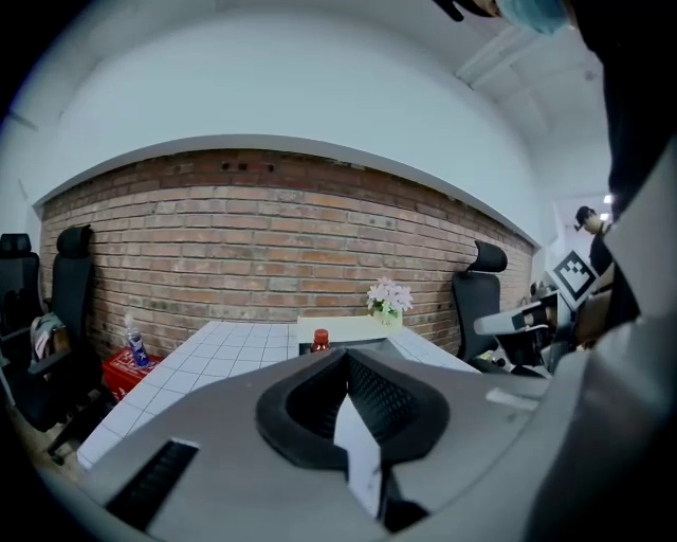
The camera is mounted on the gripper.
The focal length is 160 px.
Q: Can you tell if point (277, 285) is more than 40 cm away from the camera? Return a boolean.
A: true
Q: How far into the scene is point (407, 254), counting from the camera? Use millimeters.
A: Estimated at 743 mm.
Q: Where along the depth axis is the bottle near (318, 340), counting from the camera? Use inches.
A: Its depth is about 12.5 in.
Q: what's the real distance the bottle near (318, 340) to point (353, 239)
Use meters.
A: Close to 0.454 m.
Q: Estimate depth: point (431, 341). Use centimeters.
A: 83.9 cm from the camera.
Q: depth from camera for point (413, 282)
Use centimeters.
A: Around 76.3 cm.
